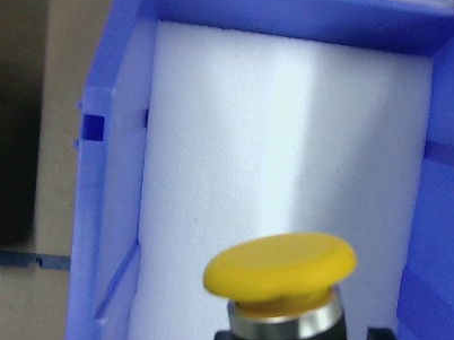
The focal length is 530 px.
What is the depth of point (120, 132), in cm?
23.2
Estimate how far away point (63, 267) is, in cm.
35.9
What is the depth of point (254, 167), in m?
0.328
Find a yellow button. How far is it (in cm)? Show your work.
Pixel: (278, 275)
Opposite edges: (203, 282), (354, 268)
Span in pixels = √((354 − 203)² + (282 − 268)²) = 152 px
True span ≈ 4.2 cm
Depth = focal length × true span ÷ span in pixels = 530 × 4.2 ÷ 152 = 14.6 cm
